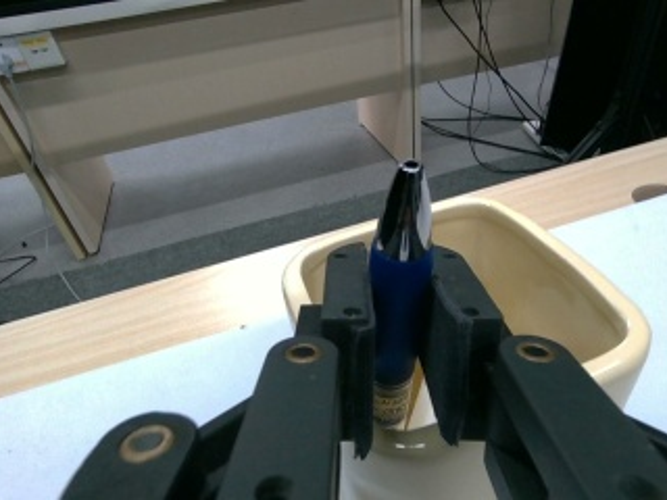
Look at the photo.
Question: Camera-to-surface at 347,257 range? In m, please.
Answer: About 0.11 metres

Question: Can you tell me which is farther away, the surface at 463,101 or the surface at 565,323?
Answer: The surface at 463,101

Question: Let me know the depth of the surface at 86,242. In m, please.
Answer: About 1.56 metres

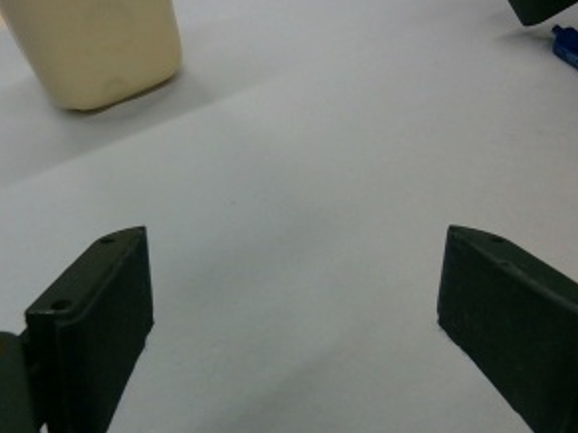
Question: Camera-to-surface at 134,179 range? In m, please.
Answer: About 0.21 metres

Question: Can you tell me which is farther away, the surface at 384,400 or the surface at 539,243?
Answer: The surface at 539,243

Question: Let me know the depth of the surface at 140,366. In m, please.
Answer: About 0.15 metres

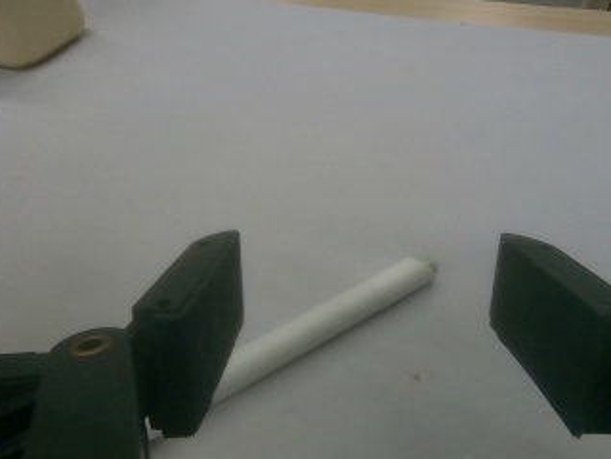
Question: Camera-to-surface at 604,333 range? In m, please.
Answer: About 0.06 metres

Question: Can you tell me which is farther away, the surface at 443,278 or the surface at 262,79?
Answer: The surface at 262,79

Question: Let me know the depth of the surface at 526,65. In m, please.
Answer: About 0.26 metres

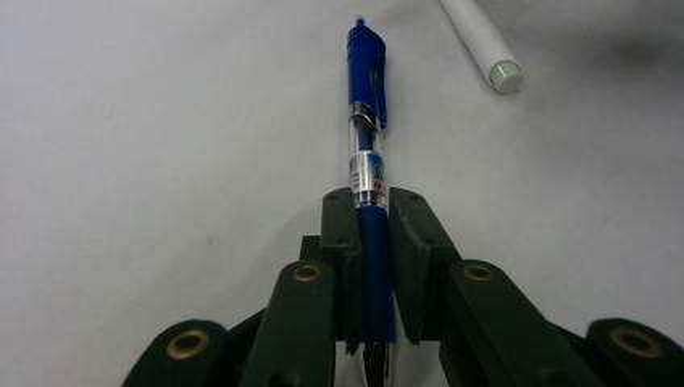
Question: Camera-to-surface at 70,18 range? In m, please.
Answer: About 0.18 metres

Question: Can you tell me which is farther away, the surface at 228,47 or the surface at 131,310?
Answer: The surface at 228,47

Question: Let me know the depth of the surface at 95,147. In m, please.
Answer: About 0.14 metres

